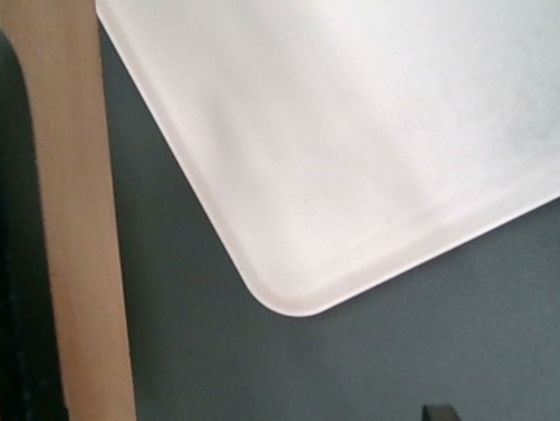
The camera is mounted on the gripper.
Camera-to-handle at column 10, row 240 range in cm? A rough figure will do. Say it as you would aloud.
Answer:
Ten centimetres.
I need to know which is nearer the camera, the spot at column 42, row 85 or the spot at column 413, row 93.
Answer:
The spot at column 42, row 85.
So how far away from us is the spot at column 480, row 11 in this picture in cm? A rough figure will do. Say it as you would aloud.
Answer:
Thirty-two centimetres.
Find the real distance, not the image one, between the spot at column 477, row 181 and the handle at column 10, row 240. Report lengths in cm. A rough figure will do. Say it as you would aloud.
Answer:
Twenty-eight centimetres.
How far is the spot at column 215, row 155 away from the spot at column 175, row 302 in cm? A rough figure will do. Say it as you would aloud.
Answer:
Ten centimetres.
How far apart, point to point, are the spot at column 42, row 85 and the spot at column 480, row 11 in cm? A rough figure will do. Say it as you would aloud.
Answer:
Twenty-four centimetres.
